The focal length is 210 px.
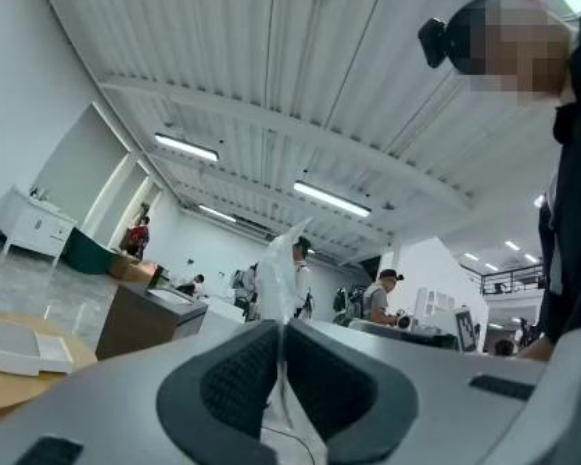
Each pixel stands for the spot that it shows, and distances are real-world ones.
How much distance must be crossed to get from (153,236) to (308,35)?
5.207 meters

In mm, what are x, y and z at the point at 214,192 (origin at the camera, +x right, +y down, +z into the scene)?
(-1855, -974, 4833)

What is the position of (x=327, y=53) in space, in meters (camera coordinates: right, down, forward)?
(0.320, -1.440, 1.351)

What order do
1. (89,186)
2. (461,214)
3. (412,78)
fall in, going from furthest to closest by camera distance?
(89,186) > (461,214) > (412,78)

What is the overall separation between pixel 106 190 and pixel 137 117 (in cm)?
164.6

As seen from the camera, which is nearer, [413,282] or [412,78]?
[412,78]

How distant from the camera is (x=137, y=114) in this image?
2.788 metres

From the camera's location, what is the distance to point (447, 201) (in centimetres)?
225.3

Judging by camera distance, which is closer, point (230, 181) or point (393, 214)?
point (393, 214)

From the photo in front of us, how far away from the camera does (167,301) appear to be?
1.234m

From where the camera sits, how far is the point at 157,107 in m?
2.524

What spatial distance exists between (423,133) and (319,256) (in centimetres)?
386.4

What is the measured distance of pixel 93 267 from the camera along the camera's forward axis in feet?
9.286

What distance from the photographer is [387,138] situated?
1.977 metres

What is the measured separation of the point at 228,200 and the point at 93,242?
3093 millimetres

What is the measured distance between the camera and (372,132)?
1990 millimetres

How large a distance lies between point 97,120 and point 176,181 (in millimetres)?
2446

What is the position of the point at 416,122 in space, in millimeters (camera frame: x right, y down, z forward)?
(1206, -1020, 1673)

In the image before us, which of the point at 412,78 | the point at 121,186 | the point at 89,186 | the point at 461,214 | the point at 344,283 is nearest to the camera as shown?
the point at 412,78

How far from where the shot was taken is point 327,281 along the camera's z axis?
5.141 m

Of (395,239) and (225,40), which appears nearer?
(225,40)

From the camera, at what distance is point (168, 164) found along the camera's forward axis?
4172 mm

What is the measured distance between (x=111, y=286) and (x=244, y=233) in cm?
318.1
